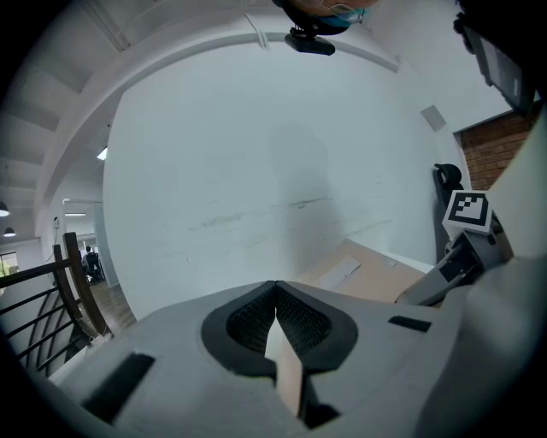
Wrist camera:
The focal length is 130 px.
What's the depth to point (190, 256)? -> around 41.3 centimetres
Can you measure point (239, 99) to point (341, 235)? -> around 68.6 centimetres
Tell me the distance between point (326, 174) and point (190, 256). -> around 58.6 centimetres
